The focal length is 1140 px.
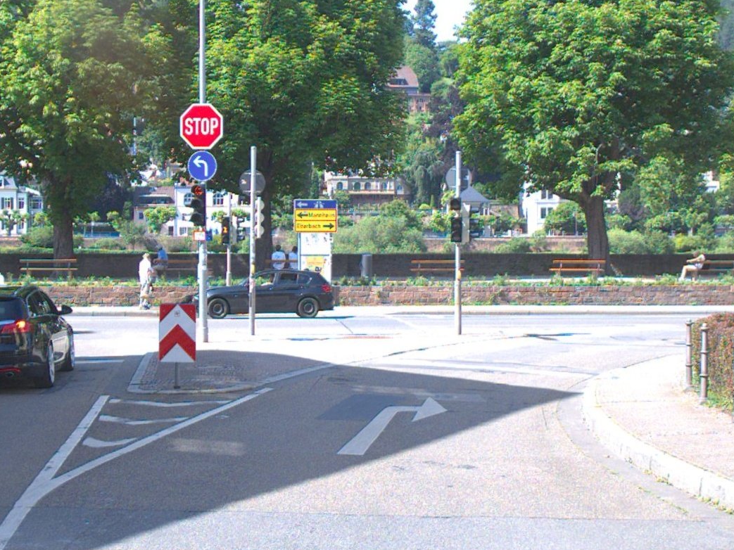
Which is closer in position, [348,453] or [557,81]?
[348,453]

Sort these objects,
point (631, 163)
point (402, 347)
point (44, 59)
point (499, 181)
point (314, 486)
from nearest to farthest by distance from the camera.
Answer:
point (314, 486) < point (402, 347) < point (44, 59) < point (631, 163) < point (499, 181)

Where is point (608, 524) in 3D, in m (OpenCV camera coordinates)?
(1.56, 1.54, 7.44)

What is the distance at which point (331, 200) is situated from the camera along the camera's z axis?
129ft

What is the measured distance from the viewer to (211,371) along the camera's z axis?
674 inches

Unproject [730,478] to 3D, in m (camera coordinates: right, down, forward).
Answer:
(2.67, 1.43, 8.50)

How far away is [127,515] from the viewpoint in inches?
300

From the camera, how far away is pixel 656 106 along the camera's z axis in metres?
50.7

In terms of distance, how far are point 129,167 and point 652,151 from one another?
2027 cm

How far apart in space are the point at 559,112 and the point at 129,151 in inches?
690

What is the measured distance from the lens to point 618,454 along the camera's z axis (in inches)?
424

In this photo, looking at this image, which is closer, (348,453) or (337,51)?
(348,453)

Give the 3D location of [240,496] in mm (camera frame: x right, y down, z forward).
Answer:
(-927, 1539, 8266)

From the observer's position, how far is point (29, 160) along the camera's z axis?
143 feet

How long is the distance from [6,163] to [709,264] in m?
31.2

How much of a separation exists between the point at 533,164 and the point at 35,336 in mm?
32802

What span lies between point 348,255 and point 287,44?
10.1 meters

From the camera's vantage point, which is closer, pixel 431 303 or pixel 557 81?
pixel 431 303

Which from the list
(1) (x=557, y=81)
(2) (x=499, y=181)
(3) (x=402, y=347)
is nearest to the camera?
(3) (x=402, y=347)

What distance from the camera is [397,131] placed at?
42953mm

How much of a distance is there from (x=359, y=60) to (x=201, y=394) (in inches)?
1180

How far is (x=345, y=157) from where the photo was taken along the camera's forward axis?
4403 cm

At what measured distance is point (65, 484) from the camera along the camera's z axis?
8560 mm
